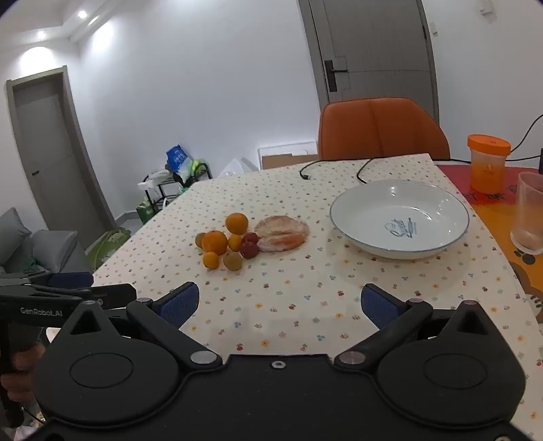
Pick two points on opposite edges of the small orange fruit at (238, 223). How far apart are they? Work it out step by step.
Real span ≈ 3.9 cm
Endpoints: (225, 223), (248, 223)
Apparent span = 248 - 225 = 23 px
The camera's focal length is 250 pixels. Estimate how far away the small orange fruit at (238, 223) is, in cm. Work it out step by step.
Distance = focal length * real span / apparent span = 250 * 3.9 / 23 = 42.4 cm
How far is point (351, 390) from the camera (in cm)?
4.4
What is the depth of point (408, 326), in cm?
6.8
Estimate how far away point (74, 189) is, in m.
2.069
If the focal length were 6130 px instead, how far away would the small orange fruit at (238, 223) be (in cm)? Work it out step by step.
Distance = focal length * real span / apparent span = 6130 * 3.9 / 23 = 1039.4 cm
